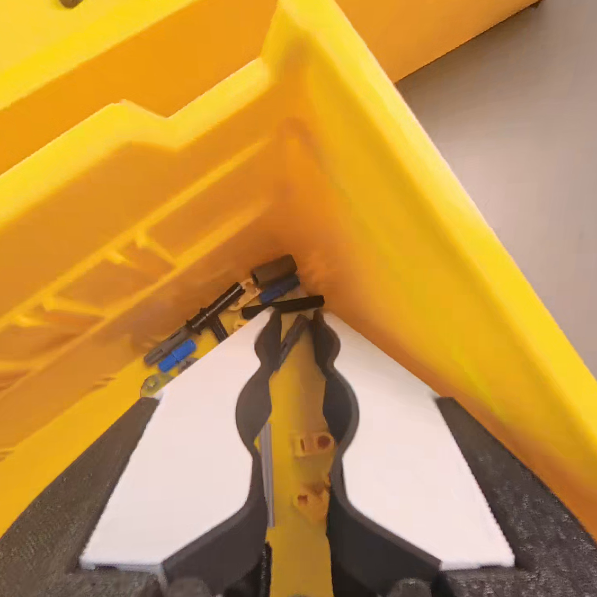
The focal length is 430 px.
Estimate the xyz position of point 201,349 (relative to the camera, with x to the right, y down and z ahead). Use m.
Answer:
(-0.037, 0.022, 0.162)

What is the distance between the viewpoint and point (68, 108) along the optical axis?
0.246 feet

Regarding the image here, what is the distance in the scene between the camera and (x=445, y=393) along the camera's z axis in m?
0.11

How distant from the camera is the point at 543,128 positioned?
0.591ft

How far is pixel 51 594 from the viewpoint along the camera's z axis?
0.05m

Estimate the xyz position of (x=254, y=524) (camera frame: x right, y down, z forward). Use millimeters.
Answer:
(-7, 39, 67)

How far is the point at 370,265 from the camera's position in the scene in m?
0.11

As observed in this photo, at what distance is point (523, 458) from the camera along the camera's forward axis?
0.09 meters

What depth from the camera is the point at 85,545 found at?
0.06 meters

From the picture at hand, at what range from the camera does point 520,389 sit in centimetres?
7.5

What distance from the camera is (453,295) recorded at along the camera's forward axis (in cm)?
7.9

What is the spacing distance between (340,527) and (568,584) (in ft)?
0.11

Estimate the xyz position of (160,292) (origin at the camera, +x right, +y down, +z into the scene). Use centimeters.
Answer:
(-3.9, 0.0, 12.3)
